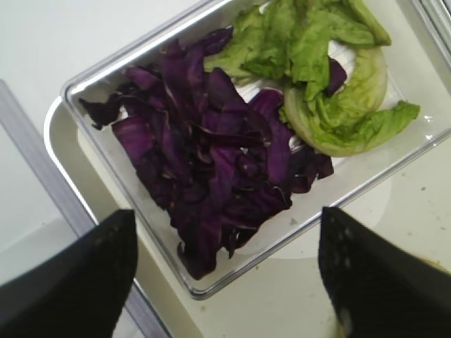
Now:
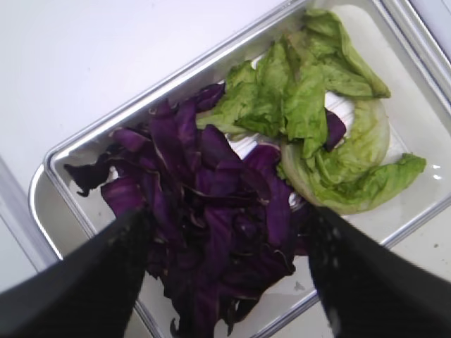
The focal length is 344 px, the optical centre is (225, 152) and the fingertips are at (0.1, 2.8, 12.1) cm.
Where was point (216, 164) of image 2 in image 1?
[222, 105]
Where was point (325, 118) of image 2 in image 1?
[328, 64]
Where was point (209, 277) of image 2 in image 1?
[213, 210]
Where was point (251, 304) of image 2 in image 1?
[250, 234]
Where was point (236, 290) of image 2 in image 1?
[237, 221]
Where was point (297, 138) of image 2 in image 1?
[301, 81]
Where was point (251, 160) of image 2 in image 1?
[255, 104]
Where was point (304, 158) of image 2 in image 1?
[306, 101]
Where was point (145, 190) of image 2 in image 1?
[154, 128]
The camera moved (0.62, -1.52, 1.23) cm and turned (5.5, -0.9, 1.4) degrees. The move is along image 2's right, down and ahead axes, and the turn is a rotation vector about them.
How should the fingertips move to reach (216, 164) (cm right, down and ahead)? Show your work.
Same point in image 1: (222, 105)
Lens distortion: small
Without the rotation = (222, 105) rotated by (-5.5, 0.9, -1.4) degrees = (227, 138)
Shift in y = 138 - 164 = -26 px
Pixels from centre = 138 - 152 = -14 px
Depth = (focal length * move down - pixels from centre * move ahead) / shift = (344 * (-1.52) - (-14) * 1.23) / (-26) = (-522.88 - (-17.22)) / (-26) = -505.66 / (-26) = 19.4 cm
Right of the camera = (x - centre x) * depth / focal length = (216 - 225) * 19.4 / 344 = -0.5 cm
Down from the camera = (y - centre y) * depth / focal length = (164 - 152) * 19.4 / 344 = 0.7 cm
Offset = (right, down, depth) - fingertips = (-0.5, 0.7, 19.4) - (0.1, 2.8, 12.1) = (-0.6, -2.1, 7.3) cm
Between the fingers? no
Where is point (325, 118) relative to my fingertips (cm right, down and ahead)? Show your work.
Same point in image 1: (328, 64)
Lens distortion: small
Without the rotation = (328, 64) rotated by (-5.5, 0.9, -1.4) degrees = (330, 96)
Shift in y = 96 - 118 = -22 px
Pixels from centre = 96 - 152 = -56 px
Depth = (focal length * move down - pixels from centre * move ahead) / shift = (344 * (-1.52) - (-56) * 1.23) / (-22) = (-522.88 - (-68.88)) / (-22) = -454 / (-22) = 20.6 cm
Right of the camera = (x - centre x) * depth / focal length = (325 - 225) * 20.6 / 344 = 6.0 cm
Down from the camera = (y - centre y) * depth / focal length = (118 - 152) * 20.6 / 344 = -2.0 cm
Offset = (right, down, depth) - fingertips = (6.0, -2.0, 20.6) - (0.1, 2.8, 12.1) = (5.9, -4.8, 8.5) cm
Between the fingers? no
